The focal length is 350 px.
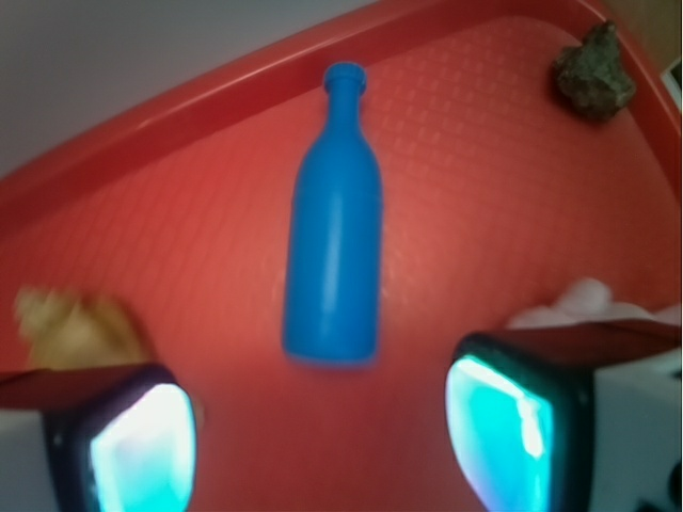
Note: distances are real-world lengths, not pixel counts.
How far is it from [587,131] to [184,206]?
0.177 metres

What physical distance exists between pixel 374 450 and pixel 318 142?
118 millimetres

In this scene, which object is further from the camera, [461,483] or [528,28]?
[528,28]

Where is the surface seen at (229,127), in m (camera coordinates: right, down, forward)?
(-0.041, -0.059, 0.153)

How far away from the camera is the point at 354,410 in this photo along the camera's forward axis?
133 mm

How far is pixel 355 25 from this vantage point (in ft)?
0.476

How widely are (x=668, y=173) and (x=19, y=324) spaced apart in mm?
298

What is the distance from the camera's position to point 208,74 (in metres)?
0.145

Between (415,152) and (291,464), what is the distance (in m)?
0.133

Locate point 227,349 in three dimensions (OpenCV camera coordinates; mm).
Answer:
(-38, 35, 139)

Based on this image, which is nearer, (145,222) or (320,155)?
(320,155)

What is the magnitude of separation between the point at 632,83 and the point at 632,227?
5.9cm

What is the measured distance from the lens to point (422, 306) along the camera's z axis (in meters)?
0.137

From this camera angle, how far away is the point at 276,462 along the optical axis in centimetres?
13.1

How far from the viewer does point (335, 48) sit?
14.6cm

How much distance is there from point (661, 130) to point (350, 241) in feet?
0.493

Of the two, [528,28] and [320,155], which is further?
[528,28]

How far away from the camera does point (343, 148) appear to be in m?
0.127

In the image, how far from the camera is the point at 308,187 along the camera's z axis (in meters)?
0.125

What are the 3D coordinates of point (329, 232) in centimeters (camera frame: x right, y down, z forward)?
(0.2, -1.0, 11.9)

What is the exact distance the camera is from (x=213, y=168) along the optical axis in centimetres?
15.0
